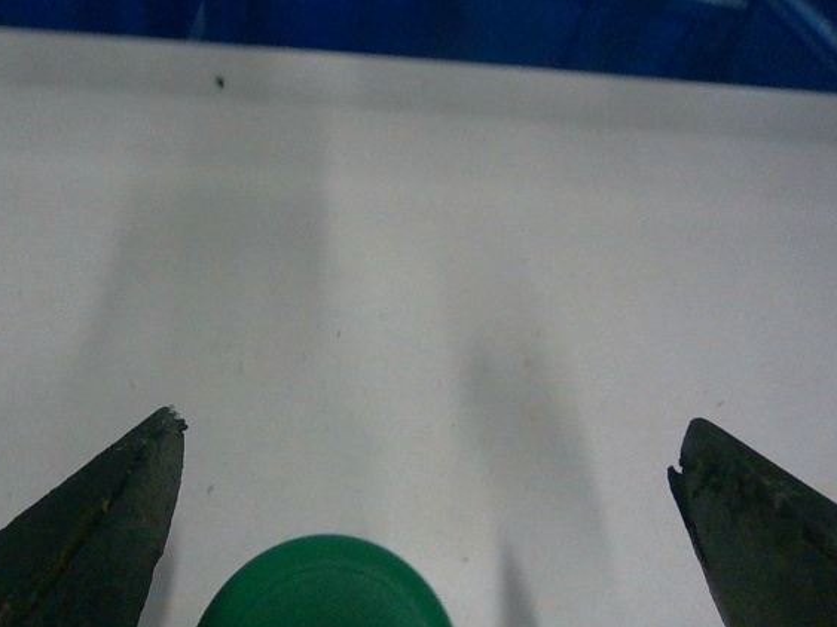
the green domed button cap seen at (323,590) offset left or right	Left by 0.6 inches.
